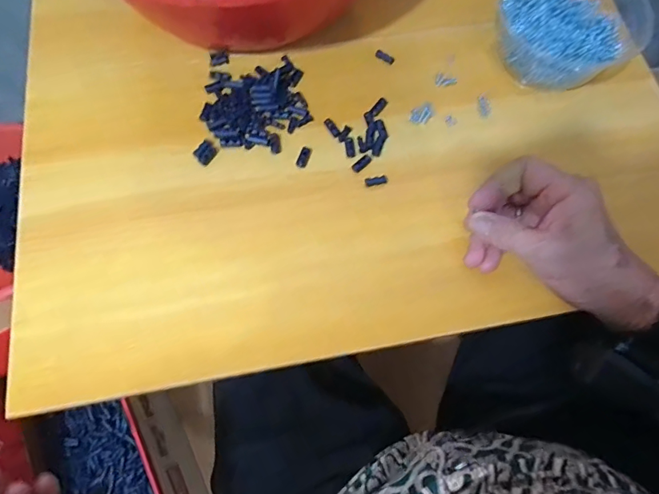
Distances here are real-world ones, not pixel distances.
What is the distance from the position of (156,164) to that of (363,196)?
0.18 m

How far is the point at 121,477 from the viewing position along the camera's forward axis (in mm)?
711

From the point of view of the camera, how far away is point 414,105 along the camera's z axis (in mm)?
426

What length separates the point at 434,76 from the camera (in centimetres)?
44.0

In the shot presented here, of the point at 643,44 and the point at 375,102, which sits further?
the point at 643,44

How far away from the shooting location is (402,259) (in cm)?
37.6

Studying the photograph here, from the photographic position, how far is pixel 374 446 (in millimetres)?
423

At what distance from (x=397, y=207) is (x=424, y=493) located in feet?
0.71

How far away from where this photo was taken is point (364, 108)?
0.42 metres

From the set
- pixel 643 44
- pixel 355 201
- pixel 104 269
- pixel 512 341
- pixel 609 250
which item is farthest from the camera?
pixel 643 44

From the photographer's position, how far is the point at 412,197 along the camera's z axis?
393 millimetres

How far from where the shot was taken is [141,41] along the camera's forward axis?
44.5cm

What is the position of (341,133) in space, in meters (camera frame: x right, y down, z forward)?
(0.011, -0.103, 0.412)

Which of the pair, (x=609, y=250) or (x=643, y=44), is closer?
(x=609, y=250)

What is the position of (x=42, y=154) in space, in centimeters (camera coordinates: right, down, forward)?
(-24.7, -8.0, 39.4)

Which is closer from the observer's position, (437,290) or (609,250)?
(609,250)

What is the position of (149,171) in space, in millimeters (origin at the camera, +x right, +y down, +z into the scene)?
(-155, -66, 395)

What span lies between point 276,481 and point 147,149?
0.991 ft

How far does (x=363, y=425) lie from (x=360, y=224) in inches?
7.78

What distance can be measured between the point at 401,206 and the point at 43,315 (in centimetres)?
29.3

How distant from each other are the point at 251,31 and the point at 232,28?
1.8cm

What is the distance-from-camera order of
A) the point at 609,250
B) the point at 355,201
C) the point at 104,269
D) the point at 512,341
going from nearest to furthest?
the point at 609,250
the point at 104,269
the point at 355,201
the point at 512,341

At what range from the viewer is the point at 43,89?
41.9cm
